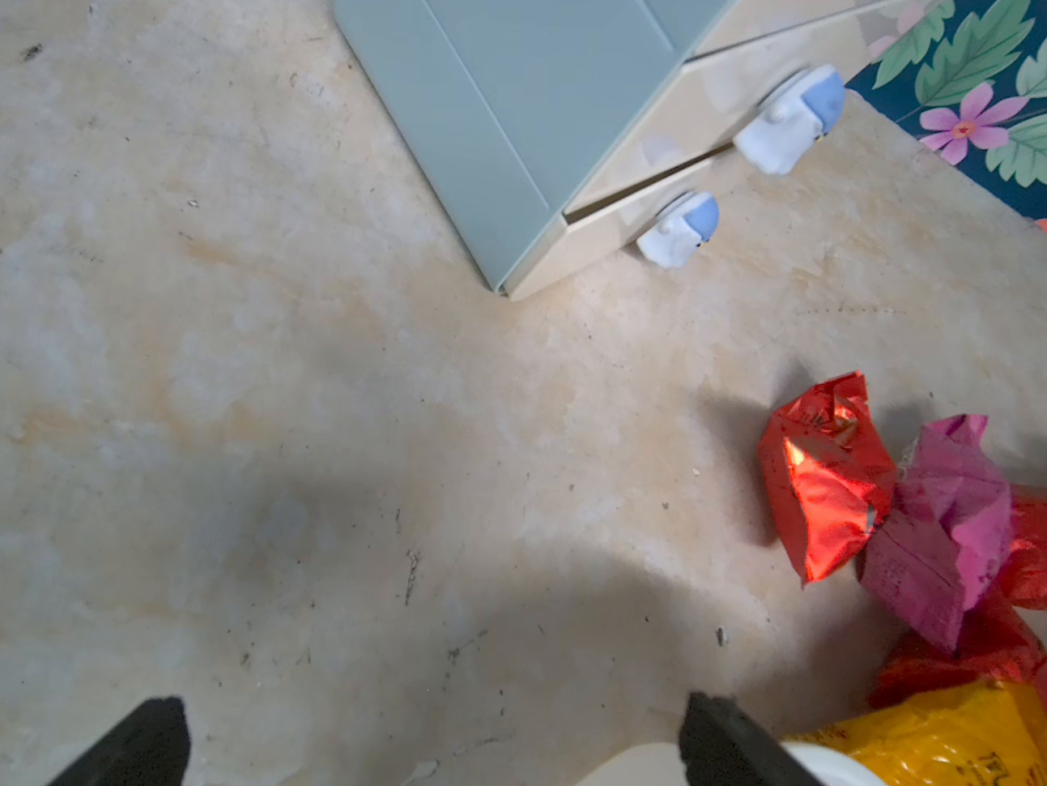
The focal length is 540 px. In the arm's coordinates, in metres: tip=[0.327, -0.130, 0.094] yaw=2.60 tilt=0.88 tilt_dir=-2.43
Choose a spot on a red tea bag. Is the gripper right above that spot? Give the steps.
Red tea bag: pixel (830, 472)
Spot straight below the gripper: (360, 685)
Error right in the image ≈ 0.166 m
Error up in the image ≈ 0.066 m
Image right, in the arm's axes = (cos(yaw), sin(yaw)) = (cos(2.60), sin(2.60)) = (-0.857, 0.516)
Image up, in the arm's axes = (-sin(yaw), cos(yaw)) = (-0.516, -0.857)
Move = error right * image right + error up * image up = 0.166 * (-0.857, 0.516) + 0.066 * (-0.516, -0.857) = (-0.176, 0.029) m
Goal = tip + move = (0.327, -0.130) + (-0.176, 0.029) = (0.151, -0.101) m
Distance to move = sqrt((-0.176)^2 + 0.029^2) = 0.178 m
Lined up (within 0.02 m)? 0.178 >= 0.02, so no
